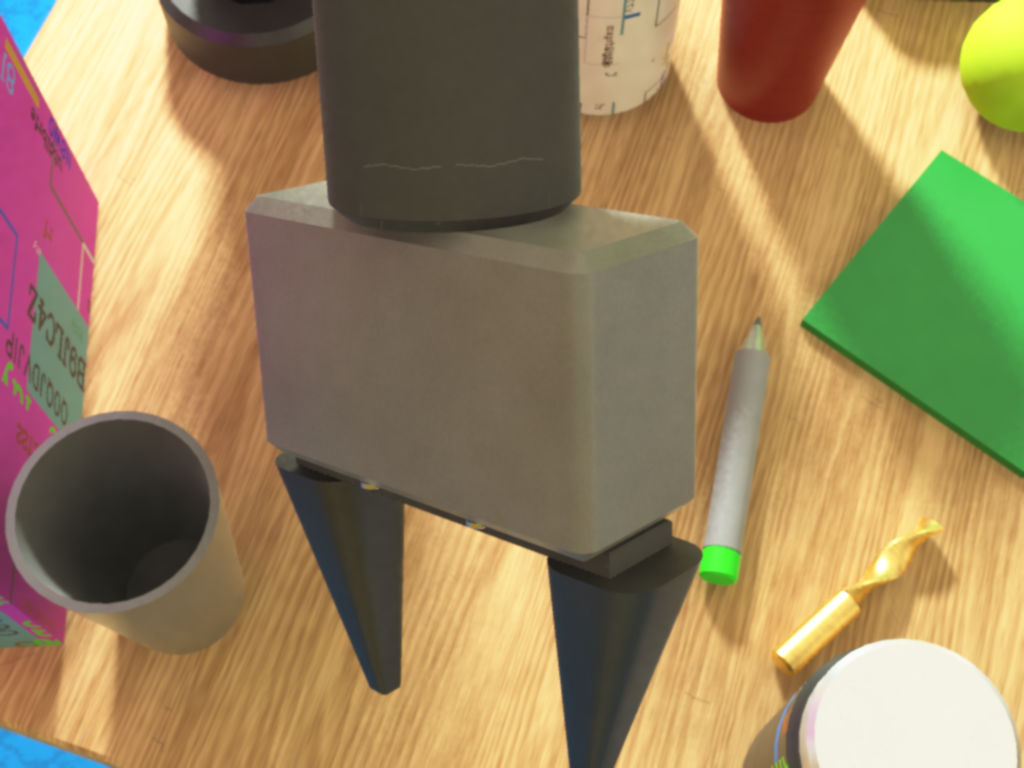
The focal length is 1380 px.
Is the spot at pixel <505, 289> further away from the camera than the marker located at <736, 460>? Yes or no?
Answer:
no
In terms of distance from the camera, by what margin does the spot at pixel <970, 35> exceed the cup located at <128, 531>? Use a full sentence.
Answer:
The difference in camera distance, the spot at pixel <970, 35> minus the cup located at <128, 531>, is 3.3 inches.
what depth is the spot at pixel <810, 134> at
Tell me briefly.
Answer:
The spot at pixel <810, 134> sits 24.4 inches from the camera.
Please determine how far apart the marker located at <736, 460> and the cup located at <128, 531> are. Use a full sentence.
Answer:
Taking depth into account, the marker located at <736, 460> and the cup located at <128, 531> are 9.2 inches apart.
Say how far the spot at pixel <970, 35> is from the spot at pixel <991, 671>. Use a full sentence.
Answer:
The distance separating the spot at pixel <970, 35> and the spot at pixel <991, 671> is roughly 10.7 inches.
